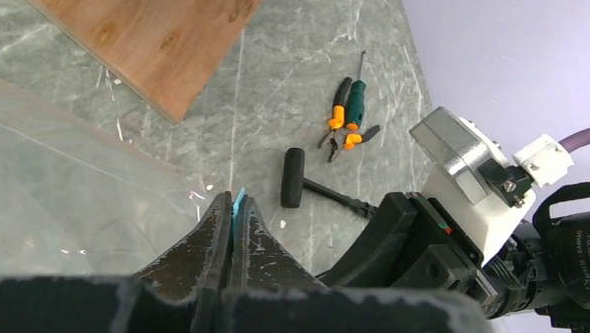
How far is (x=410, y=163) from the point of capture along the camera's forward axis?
0.728 m

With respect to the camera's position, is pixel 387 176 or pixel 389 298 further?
pixel 387 176

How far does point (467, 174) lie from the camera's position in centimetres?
21.7

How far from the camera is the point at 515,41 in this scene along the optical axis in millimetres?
720

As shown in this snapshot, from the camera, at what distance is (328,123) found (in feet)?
1.976

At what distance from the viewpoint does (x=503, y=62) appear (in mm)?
737

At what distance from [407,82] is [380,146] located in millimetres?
162

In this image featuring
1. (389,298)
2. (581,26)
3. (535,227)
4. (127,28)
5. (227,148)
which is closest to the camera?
(389,298)

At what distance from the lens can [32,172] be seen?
1.122ft

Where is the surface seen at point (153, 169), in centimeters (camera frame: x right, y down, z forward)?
(-14.0, 0.3, 41.7)

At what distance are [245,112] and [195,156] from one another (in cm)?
9.2

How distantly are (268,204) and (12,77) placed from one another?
291mm

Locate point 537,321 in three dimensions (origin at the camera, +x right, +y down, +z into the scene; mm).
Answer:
(412, 265, 779)

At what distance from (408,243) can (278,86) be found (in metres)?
0.341

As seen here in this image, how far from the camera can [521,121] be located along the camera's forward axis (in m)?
0.733

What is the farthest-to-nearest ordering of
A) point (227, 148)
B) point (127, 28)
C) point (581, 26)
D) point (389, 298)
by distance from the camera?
1. point (581, 26)
2. point (227, 148)
3. point (127, 28)
4. point (389, 298)

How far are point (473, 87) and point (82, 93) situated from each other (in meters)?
0.646

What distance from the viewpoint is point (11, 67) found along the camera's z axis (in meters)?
0.344

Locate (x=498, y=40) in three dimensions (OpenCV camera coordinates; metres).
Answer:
(0.334, -0.209, 0.736)

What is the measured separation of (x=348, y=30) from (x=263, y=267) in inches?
25.69

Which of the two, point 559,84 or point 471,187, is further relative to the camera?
point 559,84

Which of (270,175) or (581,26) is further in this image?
(581,26)

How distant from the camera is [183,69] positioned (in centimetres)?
44.9
